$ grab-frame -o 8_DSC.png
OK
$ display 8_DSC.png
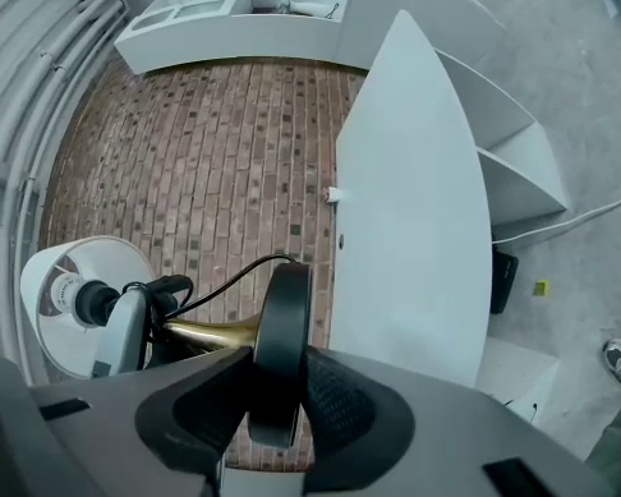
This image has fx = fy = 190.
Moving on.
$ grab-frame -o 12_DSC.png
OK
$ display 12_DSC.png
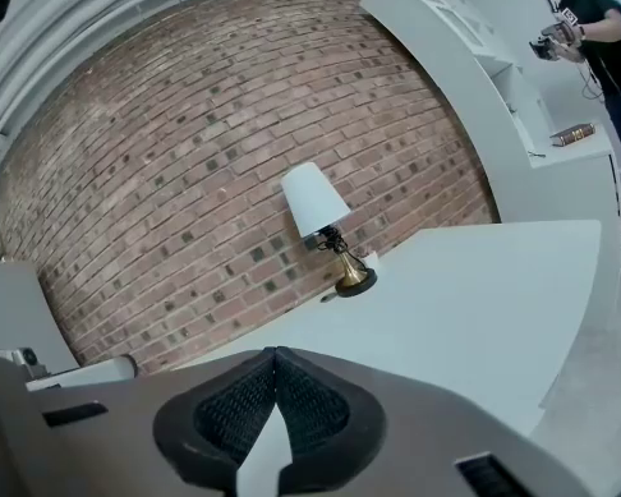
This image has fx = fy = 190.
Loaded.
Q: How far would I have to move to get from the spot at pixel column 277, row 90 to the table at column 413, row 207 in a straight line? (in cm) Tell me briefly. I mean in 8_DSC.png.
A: They're about 95.3 cm apart.
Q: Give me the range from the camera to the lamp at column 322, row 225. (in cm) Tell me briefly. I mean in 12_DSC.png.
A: The camera is 49.1 cm from the lamp at column 322, row 225.
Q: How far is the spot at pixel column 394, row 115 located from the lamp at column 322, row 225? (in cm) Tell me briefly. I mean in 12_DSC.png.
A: I'd say 67.4 cm.
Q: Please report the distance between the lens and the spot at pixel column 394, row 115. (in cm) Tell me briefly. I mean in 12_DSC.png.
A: 74.1 cm or so.
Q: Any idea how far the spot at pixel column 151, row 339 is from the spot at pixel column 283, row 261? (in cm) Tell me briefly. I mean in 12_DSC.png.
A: ~61.2 cm
